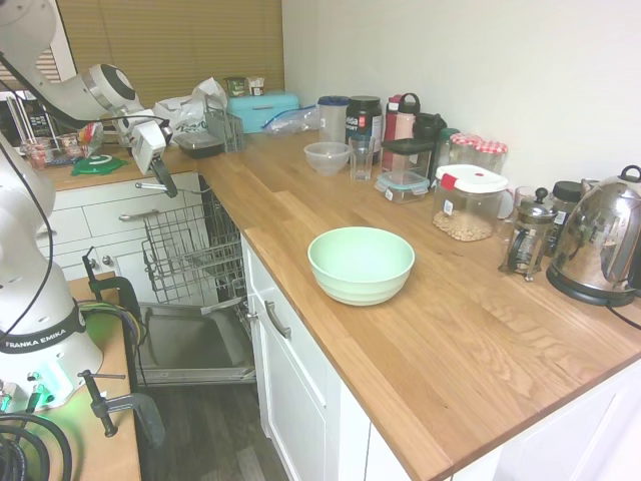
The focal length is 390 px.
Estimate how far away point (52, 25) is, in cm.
66.9
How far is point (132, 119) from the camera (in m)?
0.926
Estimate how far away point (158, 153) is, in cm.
99.9
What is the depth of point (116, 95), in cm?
89.2
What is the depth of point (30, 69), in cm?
74.1
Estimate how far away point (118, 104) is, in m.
0.913
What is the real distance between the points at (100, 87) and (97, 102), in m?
0.034
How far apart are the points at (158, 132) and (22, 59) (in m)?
0.281
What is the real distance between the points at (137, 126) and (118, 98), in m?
0.071
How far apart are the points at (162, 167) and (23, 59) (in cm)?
35.0
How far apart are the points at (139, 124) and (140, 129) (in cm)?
1.7
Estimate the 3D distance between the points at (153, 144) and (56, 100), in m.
0.205
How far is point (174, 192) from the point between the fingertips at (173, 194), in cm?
1.0
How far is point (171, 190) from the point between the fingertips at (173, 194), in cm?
1.4
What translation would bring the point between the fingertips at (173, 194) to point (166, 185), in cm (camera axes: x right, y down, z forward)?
-1.1, -2.1, -1.8
